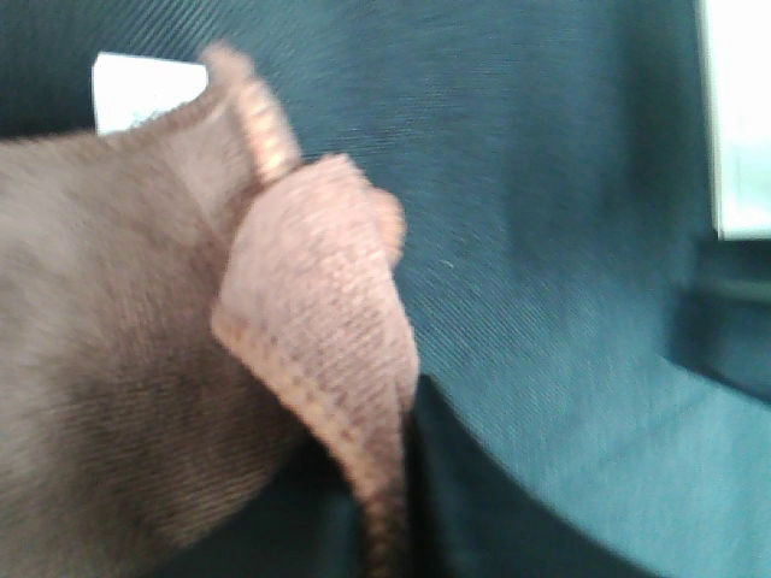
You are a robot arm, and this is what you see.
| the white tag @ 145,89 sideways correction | left: 2.3in |
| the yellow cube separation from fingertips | no yellow cube visible |
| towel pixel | 134,349 |
